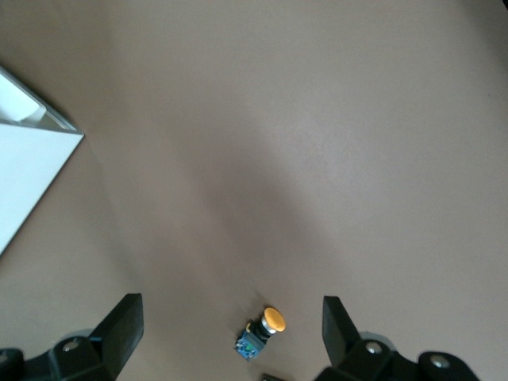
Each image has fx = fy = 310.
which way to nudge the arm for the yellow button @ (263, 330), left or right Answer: right
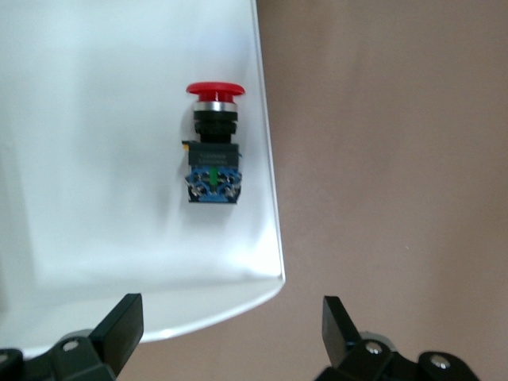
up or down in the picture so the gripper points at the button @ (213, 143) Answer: up
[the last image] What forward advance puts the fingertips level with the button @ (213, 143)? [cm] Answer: 4.3 centimetres
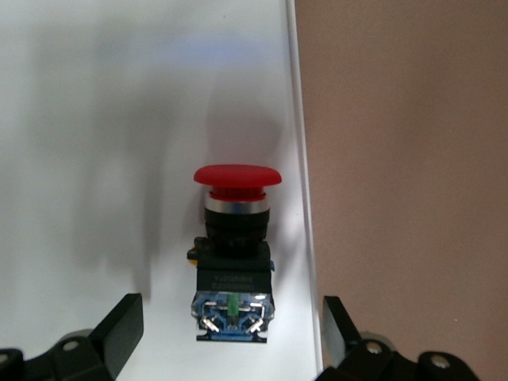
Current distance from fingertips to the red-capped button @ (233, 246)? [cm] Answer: 3.9 centimetres
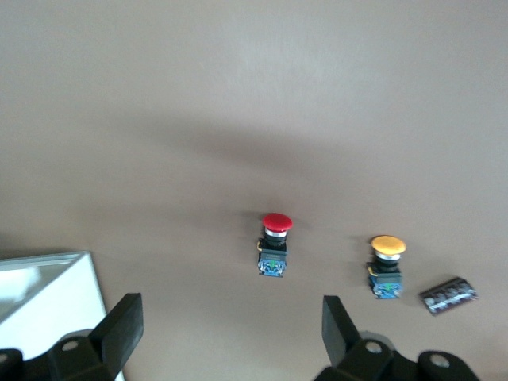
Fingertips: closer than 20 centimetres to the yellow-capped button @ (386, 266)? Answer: no
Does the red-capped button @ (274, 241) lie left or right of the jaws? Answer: right
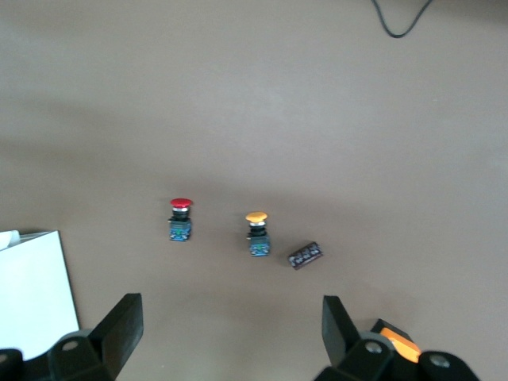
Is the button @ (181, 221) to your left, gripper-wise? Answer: yes
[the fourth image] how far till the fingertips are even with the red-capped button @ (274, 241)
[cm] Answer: 22.8 centimetres
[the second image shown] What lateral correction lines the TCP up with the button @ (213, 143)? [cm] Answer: left by 1.6 centimetres
